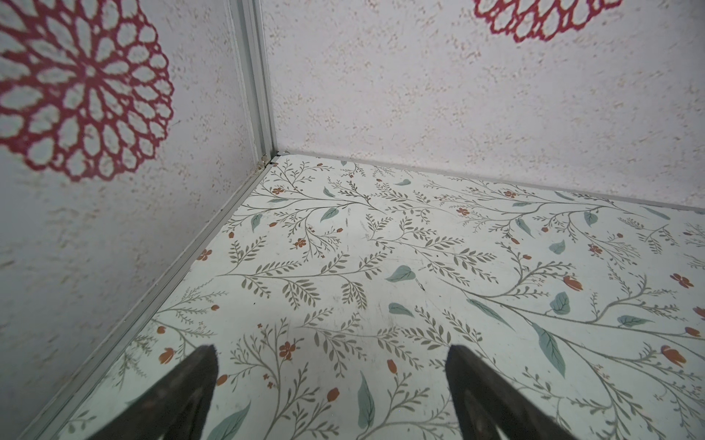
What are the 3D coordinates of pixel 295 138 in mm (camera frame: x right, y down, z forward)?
(-72, -147, 487)

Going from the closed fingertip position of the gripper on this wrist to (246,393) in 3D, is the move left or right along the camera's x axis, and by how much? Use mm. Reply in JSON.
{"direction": "left", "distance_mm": 62}

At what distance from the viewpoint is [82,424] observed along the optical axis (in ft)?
0.555

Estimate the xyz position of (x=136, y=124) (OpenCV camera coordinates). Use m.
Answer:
(-0.205, -0.093, 0.261)

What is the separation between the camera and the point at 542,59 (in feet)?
1.073

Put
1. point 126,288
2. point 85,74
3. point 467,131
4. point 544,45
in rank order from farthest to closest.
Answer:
point 467,131, point 544,45, point 126,288, point 85,74

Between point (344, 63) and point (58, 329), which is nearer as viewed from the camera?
point (58, 329)

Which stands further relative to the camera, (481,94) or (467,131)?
(467,131)

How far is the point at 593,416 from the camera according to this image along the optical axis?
17.3 centimetres

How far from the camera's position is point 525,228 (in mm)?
311

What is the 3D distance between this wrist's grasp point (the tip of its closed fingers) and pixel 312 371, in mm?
118

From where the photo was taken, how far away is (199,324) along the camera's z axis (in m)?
0.221

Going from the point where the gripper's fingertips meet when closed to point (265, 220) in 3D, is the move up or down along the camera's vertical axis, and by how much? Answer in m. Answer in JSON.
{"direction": "up", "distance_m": 0.047}

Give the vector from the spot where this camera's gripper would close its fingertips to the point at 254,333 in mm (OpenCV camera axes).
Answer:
(-66, 44, 122)

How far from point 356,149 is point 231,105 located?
0.223 metres

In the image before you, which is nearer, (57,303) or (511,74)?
(57,303)

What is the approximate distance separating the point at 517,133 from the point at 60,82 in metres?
0.541

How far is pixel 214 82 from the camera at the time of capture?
0.356 m

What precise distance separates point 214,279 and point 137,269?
10.1 cm

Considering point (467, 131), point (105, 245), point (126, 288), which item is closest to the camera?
point (105, 245)

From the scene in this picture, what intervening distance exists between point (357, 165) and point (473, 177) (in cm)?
19.3

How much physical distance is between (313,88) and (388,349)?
0.387 m

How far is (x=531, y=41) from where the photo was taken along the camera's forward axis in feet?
1.048

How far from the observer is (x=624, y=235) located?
0.993 ft

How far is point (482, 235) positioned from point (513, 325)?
10.9 centimetres

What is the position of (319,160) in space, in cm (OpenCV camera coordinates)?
(-2.1, -9.5, 43.7)

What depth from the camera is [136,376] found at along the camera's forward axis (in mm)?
191
